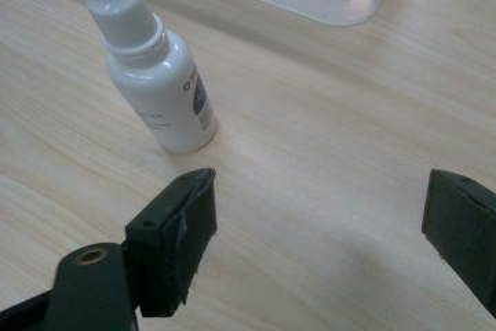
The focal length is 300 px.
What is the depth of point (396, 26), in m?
0.188
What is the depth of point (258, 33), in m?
0.185
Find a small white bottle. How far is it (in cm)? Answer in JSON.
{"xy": [155, 77], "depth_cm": 10.5}
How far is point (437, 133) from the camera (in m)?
0.158
